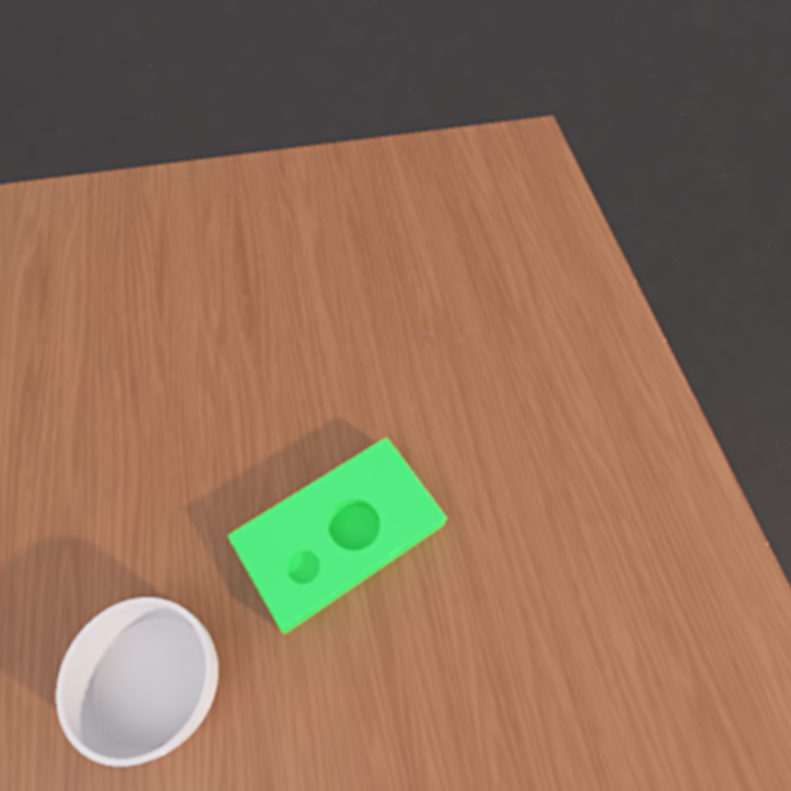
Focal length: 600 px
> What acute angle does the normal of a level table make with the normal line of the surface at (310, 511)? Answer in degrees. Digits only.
0
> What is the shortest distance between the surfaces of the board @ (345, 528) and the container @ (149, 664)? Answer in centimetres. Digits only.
2.8
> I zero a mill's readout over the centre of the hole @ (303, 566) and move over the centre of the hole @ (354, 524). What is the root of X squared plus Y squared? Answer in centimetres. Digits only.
3.1
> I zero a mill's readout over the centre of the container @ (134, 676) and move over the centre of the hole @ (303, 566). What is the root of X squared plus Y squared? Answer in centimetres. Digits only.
8.2
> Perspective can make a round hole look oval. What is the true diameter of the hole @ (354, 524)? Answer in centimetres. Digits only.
2.6
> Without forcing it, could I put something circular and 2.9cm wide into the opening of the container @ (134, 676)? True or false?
true
